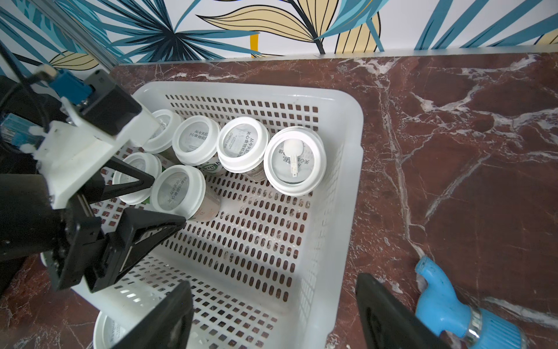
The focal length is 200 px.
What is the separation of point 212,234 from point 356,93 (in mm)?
316

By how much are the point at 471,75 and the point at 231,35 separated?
1.451 ft

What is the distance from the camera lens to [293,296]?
238mm

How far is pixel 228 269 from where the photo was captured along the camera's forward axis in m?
0.276

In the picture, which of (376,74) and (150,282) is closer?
(150,282)

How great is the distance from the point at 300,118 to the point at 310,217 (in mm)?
124

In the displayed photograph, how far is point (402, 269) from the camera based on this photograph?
0.226 m

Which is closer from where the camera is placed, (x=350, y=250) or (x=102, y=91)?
(x=102, y=91)

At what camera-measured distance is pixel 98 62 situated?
1.991 ft

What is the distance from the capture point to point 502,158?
0.241m

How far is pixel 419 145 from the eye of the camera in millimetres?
273

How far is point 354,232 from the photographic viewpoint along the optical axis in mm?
254

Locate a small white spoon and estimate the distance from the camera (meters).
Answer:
(292, 157), 0.228 meters

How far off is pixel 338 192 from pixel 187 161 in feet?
0.662

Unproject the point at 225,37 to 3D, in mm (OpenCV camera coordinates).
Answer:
(-112, -283, 445)

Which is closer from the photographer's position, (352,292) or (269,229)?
(352,292)

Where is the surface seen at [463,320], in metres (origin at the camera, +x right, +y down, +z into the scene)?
(0.172, 0.125, 0.177)

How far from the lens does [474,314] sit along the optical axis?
0.177m
